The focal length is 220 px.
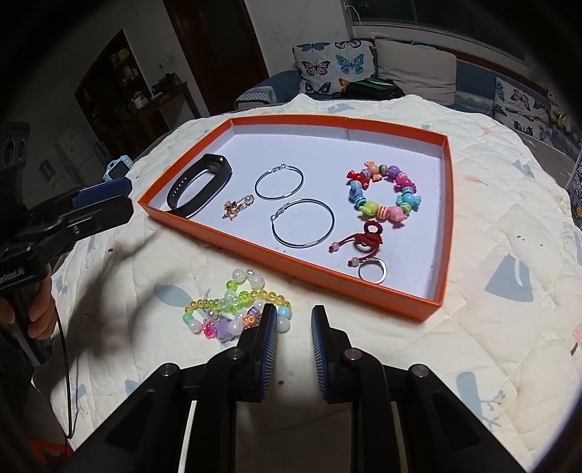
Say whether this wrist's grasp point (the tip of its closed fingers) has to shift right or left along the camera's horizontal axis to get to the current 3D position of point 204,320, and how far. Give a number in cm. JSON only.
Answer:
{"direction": "left", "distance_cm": 6.2}

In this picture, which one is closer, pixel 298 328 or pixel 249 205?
pixel 298 328

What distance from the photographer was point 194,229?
0.564 ft

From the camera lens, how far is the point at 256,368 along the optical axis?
0.235 ft

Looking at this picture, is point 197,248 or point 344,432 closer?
point 344,432

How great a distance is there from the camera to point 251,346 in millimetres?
85

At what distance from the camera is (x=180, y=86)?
1743 millimetres

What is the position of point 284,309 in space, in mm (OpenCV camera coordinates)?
(-4, 35, 134)

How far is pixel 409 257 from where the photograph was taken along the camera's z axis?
13.8cm

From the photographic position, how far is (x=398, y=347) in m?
0.107

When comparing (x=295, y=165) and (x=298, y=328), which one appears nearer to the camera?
(x=298, y=328)

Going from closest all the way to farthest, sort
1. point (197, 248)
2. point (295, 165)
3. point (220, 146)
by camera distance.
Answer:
1. point (197, 248)
2. point (295, 165)
3. point (220, 146)

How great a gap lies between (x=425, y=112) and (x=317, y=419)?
0.395 meters

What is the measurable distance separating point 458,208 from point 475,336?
108mm

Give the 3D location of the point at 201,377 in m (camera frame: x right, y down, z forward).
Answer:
(-0.033, 0.046, 0.068)

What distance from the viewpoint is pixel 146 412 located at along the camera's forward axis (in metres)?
0.045

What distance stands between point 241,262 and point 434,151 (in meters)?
0.223

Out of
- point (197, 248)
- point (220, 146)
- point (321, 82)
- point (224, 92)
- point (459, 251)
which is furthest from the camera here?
point (224, 92)

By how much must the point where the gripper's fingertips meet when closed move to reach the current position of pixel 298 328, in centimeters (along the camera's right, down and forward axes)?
(0.3, 0.9, 0.0)

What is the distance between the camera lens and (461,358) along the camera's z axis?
3.51 inches

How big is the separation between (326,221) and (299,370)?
0.110 meters

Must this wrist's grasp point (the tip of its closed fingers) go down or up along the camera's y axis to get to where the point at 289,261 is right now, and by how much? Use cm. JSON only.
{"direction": "up", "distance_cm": 3.1}

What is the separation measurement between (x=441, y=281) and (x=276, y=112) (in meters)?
0.381

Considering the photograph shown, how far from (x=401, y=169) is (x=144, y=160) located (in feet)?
1.686

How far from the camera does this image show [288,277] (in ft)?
0.494

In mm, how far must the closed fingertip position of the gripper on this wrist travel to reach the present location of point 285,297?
17

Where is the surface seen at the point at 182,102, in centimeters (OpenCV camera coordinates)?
(-131.7, -179.7, 201.4)
